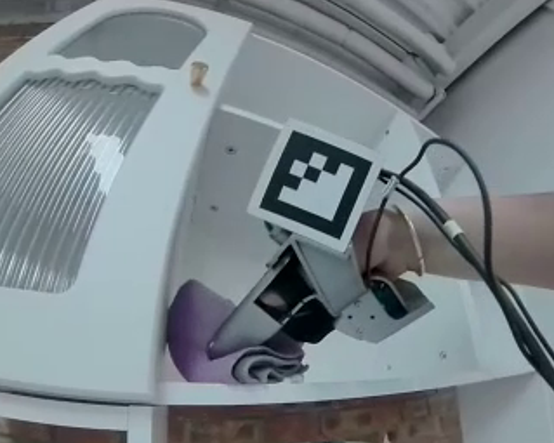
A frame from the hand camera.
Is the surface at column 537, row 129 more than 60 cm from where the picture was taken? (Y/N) Y
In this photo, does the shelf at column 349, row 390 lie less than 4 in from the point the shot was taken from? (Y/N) N
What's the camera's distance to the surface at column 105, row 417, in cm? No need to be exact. ~12 cm
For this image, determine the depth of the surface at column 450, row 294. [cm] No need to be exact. ~35 cm
